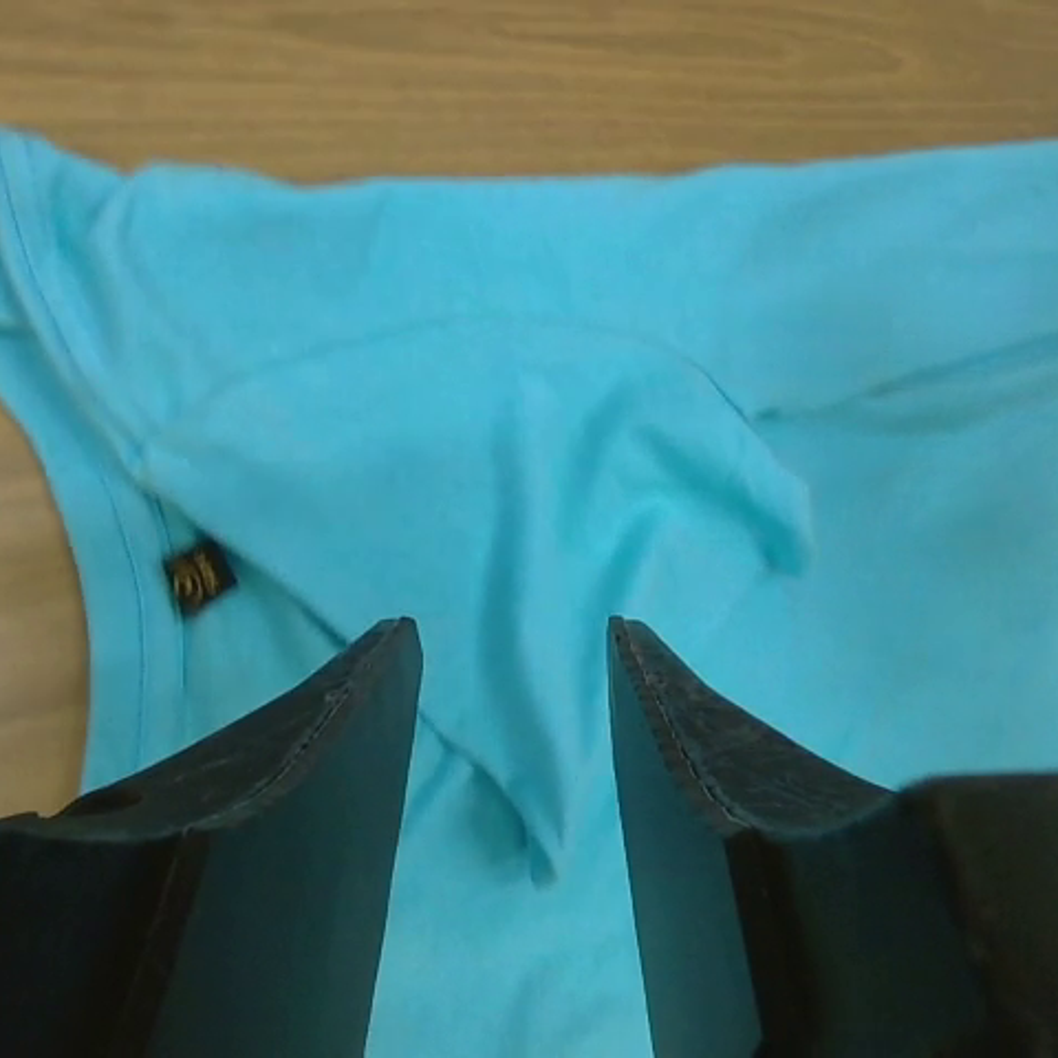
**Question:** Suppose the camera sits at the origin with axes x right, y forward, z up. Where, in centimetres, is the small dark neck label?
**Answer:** -9.1, 22.4, -0.8

